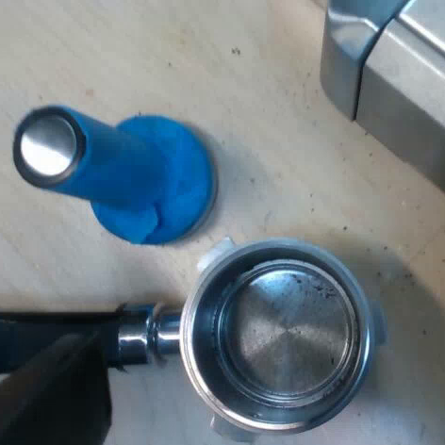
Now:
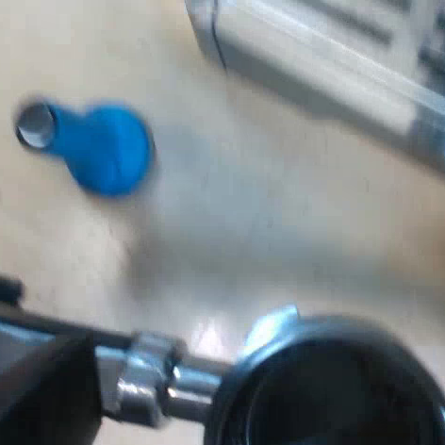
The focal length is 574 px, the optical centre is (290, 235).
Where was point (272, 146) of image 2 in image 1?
[403, 227]
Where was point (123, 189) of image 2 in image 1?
[167, 238]
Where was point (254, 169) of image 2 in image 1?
[365, 253]
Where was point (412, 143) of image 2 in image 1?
out of view
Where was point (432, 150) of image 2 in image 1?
out of view
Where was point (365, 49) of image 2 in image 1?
out of view
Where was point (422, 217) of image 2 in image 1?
out of view
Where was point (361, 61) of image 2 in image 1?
out of view
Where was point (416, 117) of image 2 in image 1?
out of view
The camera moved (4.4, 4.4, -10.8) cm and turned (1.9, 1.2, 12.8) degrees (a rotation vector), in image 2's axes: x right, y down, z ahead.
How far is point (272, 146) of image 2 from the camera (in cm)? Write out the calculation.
In image 1: (403, 227)
Lens distortion: small
Corrected for the turn = (403, 227) rotated by (-1.9, -1.2, -12.8) degrees = (388, 222)
Shift in x = 388 - 272 = 116 px
Pixels from centre = 388 - 290 = 98 px
Depth = (focal length * move right - pixels from centre * move ahead) / shift = (574 * 4.4 - 98 * (-10.8)) / 116 = (2525.6 - (-1058.4)) / 116 = 3584 / 116 = 30.9 cm
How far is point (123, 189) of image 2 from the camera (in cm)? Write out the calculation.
In image 1: (167, 238)
Lens distortion: small
Corrected for the turn = (167, 238) rotated by (-1.9, -1.2, -12.8) degrees = (160, 286)
Shift in y = 286 - 189 = 97 px
Pixels from centre = 286 - 235 = 51 px
Depth = (focal length * move down - pixels from centre * move ahead) / shift = (574 * 4.4 - 51 * (-10.8)) / 97 = (2525.6 - (-550.8)) / 97 = 3076.4 / 97 = 31.7 cm
